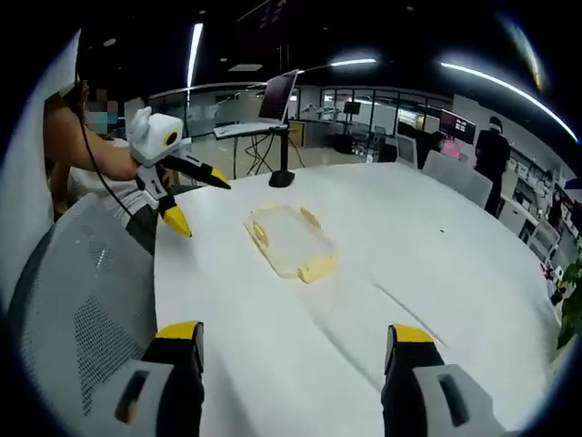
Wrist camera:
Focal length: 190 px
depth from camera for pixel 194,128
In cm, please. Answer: About 428.7 cm from the camera.
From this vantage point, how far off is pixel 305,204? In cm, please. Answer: About 43.8 cm from the camera.
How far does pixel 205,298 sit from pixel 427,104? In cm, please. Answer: About 523.0 cm apart.
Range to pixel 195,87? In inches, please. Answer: About 145.0 in from the camera.
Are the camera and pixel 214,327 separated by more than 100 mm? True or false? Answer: true
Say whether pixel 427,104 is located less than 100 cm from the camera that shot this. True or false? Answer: false
